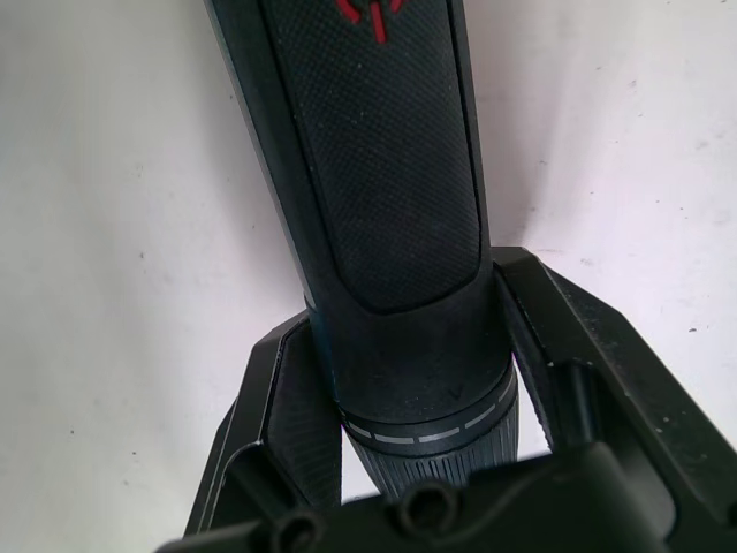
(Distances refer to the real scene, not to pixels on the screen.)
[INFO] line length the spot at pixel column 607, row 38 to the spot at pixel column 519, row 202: 3.5 cm
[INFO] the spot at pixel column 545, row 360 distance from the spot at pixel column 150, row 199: 9.1 cm
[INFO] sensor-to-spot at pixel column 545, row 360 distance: 6.3 cm
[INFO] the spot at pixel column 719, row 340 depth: 11.7 cm
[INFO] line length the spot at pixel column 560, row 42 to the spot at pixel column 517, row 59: 0.8 cm
